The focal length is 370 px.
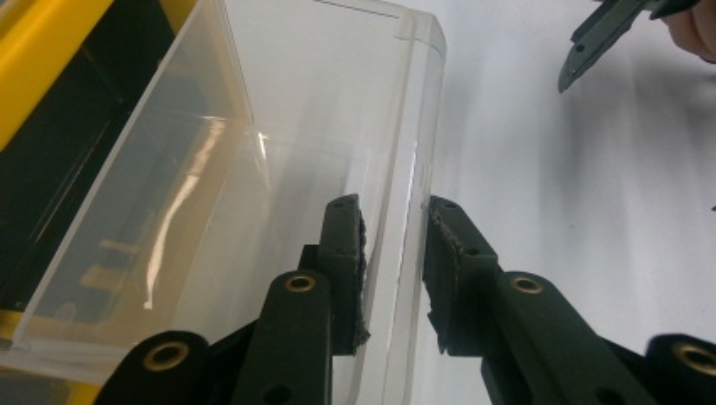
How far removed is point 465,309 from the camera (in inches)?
2.95

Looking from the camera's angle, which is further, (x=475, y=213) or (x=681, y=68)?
(x=681, y=68)

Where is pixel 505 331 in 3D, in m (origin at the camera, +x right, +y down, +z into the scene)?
(0.026, 0.023, 0.064)

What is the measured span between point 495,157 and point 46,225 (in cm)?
23.3

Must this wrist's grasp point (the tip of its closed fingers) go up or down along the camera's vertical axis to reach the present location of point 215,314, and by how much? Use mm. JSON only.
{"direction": "down", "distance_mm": 46}

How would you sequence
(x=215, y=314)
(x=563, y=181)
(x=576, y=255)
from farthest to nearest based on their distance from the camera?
(x=563, y=181), (x=576, y=255), (x=215, y=314)

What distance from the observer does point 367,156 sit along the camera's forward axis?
0.214 m

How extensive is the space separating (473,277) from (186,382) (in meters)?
0.053

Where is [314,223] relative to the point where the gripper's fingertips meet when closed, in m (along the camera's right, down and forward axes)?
(-0.032, 0.005, 0.080)

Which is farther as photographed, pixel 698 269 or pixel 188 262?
pixel 698 269

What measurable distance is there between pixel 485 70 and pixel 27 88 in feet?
0.824

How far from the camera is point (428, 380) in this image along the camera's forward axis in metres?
0.170

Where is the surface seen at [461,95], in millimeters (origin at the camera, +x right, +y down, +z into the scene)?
(71, -72, 246)

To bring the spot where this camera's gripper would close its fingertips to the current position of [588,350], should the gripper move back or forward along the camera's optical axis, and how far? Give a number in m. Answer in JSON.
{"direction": "back", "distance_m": 0.058}

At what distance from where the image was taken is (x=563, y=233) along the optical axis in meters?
0.210

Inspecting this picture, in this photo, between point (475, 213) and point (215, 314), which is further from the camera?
point (475, 213)

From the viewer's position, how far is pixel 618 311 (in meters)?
0.194

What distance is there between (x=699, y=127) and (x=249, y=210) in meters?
0.312

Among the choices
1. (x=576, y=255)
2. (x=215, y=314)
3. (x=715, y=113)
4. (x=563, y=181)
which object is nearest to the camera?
(x=215, y=314)

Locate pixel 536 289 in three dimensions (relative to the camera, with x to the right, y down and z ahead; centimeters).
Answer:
(3.4, 1.7, 6.9)

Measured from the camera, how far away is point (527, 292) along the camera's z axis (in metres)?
0.068

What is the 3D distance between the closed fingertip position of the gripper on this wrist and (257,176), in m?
0.115

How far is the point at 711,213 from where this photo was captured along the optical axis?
8.91 inches

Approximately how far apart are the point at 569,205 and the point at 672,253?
0.064m

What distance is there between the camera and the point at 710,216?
0.739 ft

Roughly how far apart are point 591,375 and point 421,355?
0.135 m

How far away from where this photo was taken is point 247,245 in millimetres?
187
